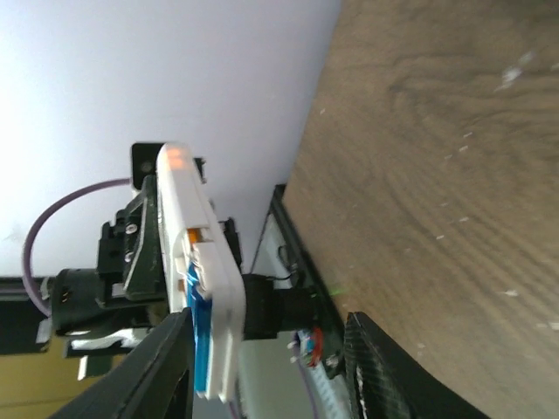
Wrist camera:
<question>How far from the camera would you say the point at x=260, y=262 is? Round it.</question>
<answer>The camera is 31 in from the point at x=260, y=262.</answer>
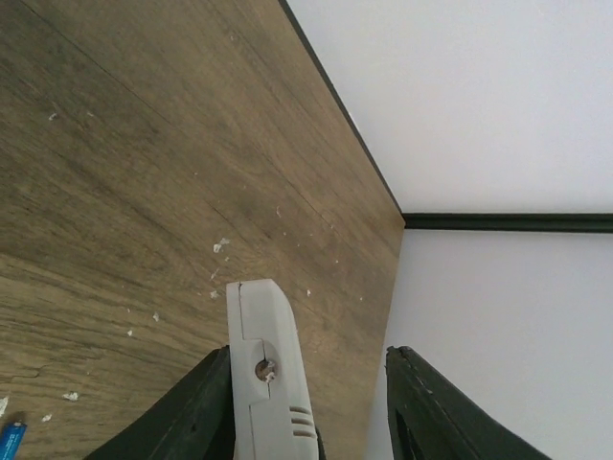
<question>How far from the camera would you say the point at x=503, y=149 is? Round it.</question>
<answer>The camera is 24 in from the point at x=503, y=149.</answer>
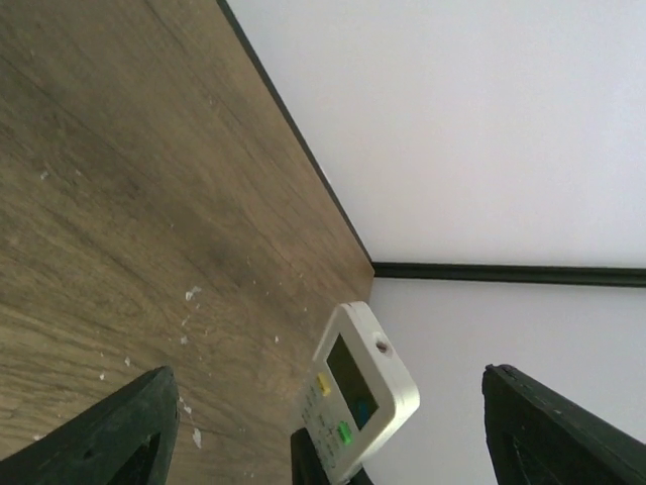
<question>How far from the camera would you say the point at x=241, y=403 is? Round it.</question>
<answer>The camera is 18 in from the point at x=241, y=403.</answer>
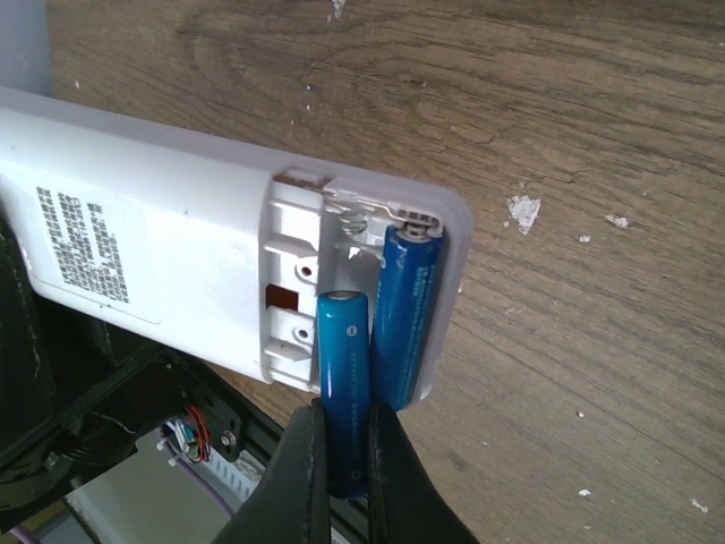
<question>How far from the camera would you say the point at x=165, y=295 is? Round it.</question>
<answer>The camera is 4 in from the point at x=165, y=295.</answer>
